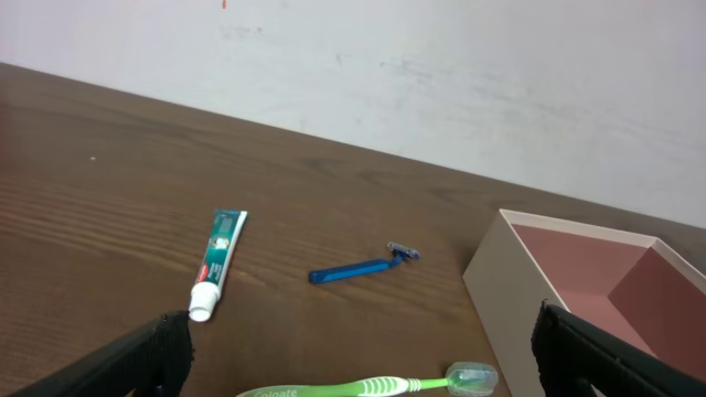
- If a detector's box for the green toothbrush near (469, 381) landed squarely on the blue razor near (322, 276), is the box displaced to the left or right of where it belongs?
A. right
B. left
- B
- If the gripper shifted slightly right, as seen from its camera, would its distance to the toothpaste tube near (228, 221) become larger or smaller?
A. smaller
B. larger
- B
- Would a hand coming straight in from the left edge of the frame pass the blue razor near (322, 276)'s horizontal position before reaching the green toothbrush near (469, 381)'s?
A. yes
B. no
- A
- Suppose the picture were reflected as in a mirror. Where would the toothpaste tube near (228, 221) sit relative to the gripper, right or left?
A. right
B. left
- A
